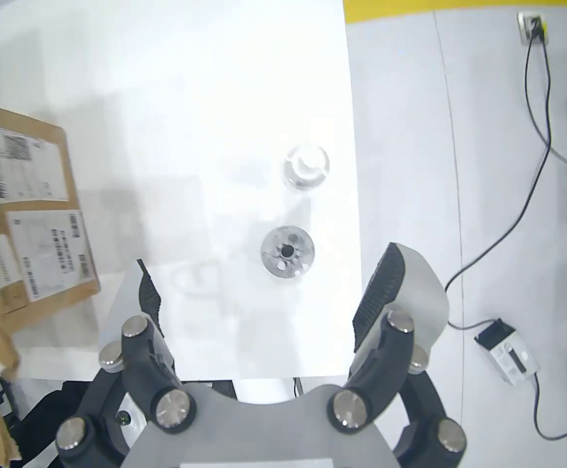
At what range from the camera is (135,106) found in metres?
0.29

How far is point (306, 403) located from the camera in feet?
0.21

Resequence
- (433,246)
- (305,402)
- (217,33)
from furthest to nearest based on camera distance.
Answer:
(433,246)
(217,33)
(305,402)

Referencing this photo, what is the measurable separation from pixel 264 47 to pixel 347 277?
12.03 inches

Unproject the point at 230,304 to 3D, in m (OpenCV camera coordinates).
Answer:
(-0.076, 0.103, 0.329)

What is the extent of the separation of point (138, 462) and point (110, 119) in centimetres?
37.6

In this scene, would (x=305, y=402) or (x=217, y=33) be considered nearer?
(x=305, y=402)

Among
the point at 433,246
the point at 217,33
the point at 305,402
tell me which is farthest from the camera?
the point at 433,246

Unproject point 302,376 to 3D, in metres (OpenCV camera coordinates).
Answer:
(0.025, 0.206, 0.337)

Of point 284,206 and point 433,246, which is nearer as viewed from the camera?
point 284,206

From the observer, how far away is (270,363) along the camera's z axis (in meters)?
0.34

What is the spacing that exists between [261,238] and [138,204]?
0.573 ft

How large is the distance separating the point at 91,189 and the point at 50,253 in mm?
98

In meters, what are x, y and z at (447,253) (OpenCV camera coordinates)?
(0.611, 0.082, 0.910)

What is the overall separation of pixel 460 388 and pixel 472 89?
1156 mm

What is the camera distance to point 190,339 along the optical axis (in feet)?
1.11

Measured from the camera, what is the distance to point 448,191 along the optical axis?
2.889 ft

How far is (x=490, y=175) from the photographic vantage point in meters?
0.86

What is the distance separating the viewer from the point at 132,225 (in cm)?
31.9

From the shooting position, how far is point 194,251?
321 millimetres

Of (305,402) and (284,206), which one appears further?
(284,206)

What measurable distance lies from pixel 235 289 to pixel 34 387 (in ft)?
4.65

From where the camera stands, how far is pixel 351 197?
306 mm
